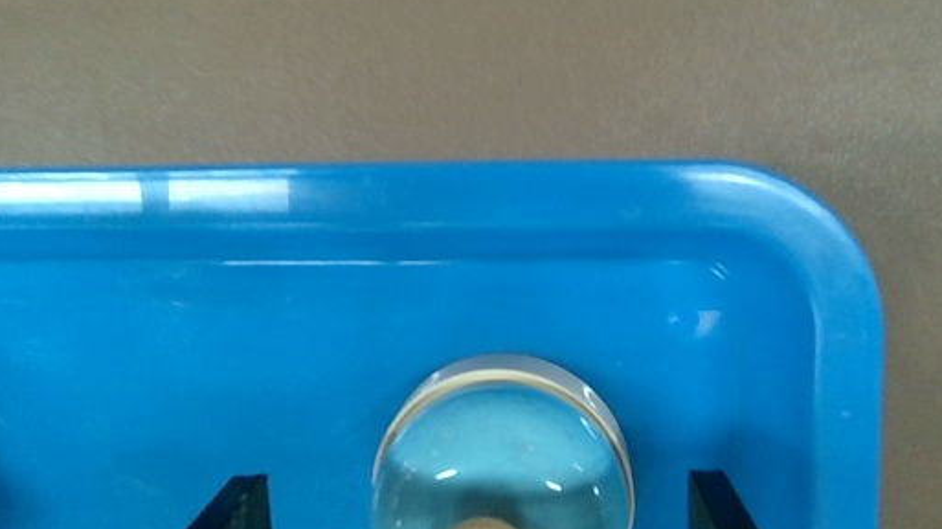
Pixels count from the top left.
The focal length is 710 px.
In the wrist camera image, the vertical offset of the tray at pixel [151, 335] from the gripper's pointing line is twenty-seven millimetres up.
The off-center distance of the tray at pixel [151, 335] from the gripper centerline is ninety millimetres left.
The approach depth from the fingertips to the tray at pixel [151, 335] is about thirty millimetres.
